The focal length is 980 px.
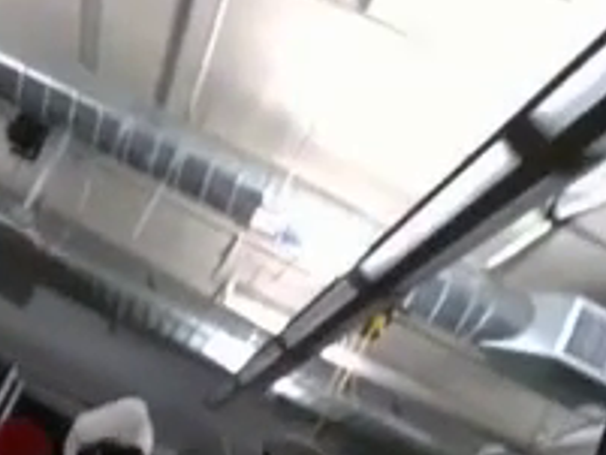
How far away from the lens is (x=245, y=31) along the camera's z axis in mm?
3588

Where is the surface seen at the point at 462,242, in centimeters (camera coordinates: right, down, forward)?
(44.8, 5.1, 290.2)

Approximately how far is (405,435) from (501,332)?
1.060m

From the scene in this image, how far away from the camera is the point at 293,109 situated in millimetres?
3852

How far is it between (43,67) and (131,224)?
96.9 cm

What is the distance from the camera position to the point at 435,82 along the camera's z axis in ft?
11.201

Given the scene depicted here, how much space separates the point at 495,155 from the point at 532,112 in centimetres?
20.6

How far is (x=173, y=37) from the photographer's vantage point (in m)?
3.780

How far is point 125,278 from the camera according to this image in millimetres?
4753

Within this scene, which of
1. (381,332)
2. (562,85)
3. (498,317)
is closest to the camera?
(562,85)

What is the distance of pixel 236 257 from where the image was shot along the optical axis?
4.700 m

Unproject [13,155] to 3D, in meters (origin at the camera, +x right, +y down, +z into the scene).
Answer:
(-1.372, -0.342, 4.541)

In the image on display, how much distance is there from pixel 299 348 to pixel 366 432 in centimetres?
89.6

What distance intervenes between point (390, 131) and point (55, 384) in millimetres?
2086

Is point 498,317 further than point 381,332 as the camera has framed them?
No

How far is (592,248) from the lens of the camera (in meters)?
4.050

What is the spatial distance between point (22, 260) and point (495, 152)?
3.031m

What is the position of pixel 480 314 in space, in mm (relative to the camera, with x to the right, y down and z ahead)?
(737, 380, 4247)

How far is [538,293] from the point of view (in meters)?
4.352

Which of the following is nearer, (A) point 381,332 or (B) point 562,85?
(B) point 562,85

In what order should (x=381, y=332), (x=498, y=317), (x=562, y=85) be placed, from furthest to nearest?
(x=381, y=332)
(x=498, y=317)
(x=562, y=85)

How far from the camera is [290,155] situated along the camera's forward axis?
412.4cm
